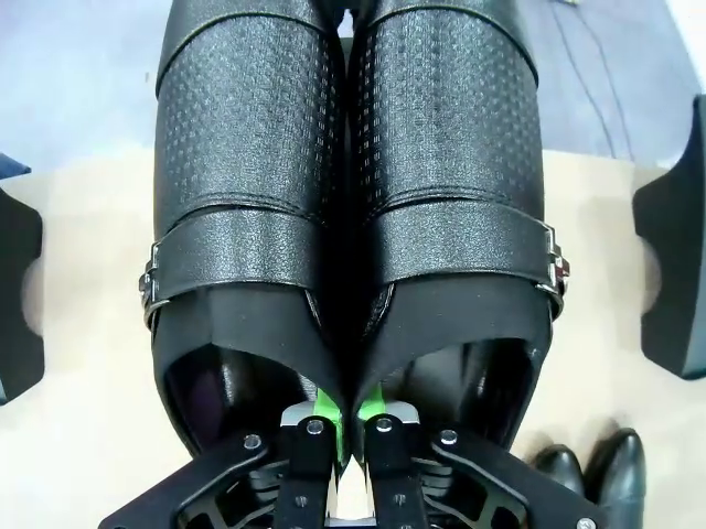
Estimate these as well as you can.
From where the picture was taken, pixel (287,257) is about 4 in away.
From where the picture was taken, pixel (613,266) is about 13 in away.
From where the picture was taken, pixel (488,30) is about 5 in away.
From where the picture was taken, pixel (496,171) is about 5 in away.
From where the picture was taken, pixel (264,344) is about 4 in away.
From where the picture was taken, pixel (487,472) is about 3 in away.
